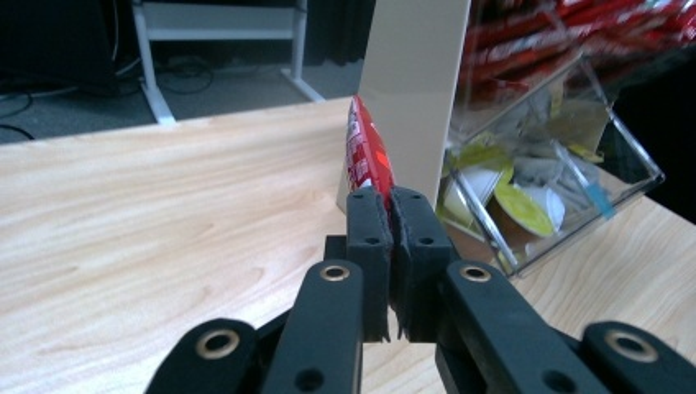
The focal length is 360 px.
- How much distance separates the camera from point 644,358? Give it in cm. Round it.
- ~5 cm.
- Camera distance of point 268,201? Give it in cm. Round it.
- ~34 cm.
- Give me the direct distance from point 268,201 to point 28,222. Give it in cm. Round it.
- ~19 cm.
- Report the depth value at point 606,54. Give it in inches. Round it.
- ~7 in.
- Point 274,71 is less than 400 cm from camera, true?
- Yes.
